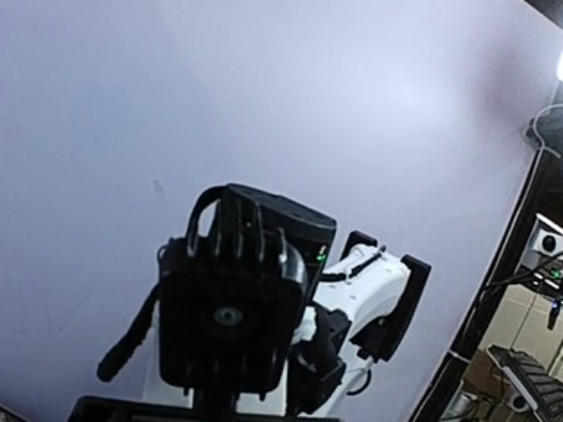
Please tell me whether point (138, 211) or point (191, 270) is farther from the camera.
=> Point (138, 211).
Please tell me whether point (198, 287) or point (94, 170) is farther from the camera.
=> Point (94, 170).
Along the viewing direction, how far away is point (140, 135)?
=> 0.688 m.
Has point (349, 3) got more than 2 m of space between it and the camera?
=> No.
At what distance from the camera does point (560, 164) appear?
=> 0.725 m.
